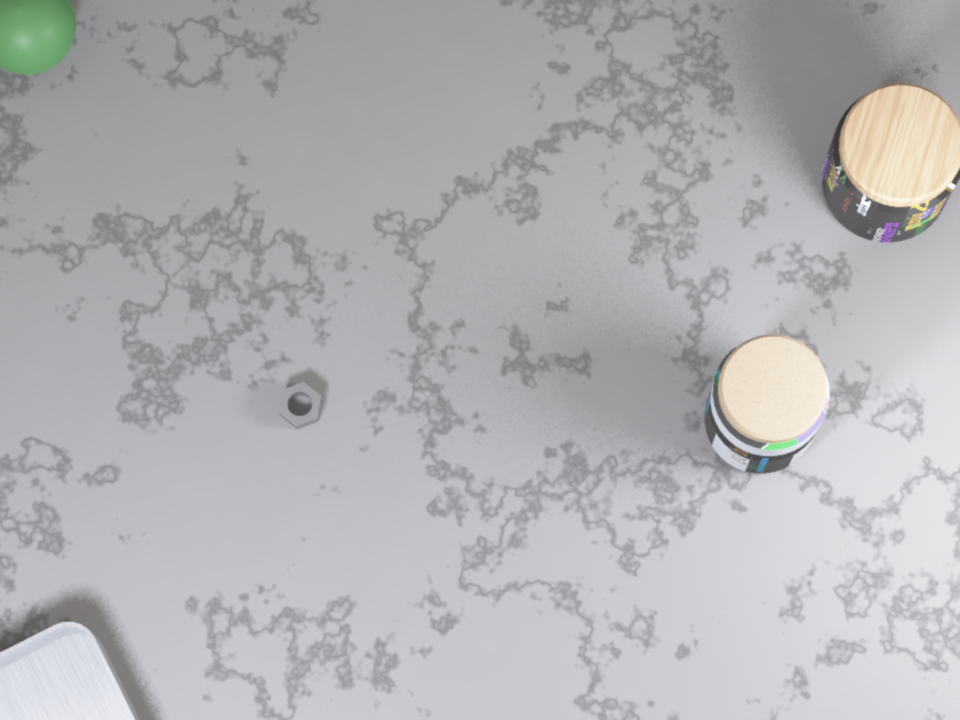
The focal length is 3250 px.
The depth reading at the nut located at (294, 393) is 2.12m.
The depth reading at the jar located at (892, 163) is 2.05m.
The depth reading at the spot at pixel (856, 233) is 2.14m.
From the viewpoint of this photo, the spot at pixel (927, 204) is 2.06m away.
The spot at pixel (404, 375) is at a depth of 2.13m.
